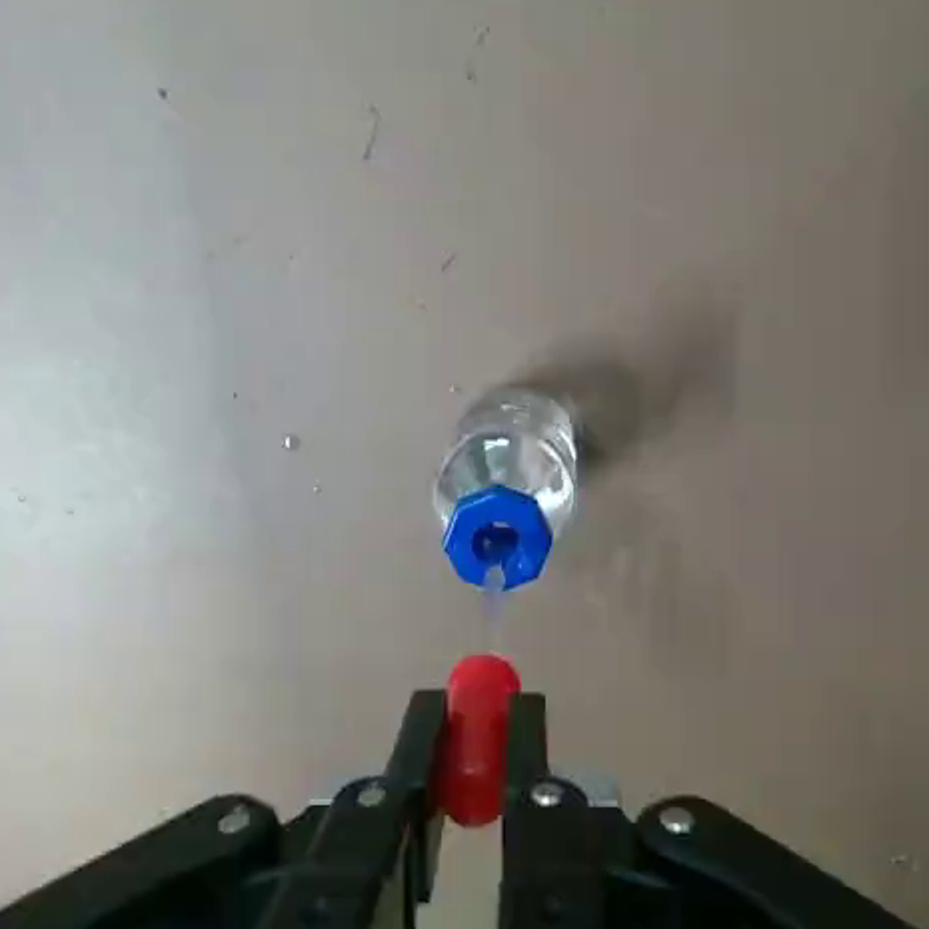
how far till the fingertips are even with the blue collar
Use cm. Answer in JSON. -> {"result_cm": 11.1}
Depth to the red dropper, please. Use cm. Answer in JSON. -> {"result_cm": 14.0}
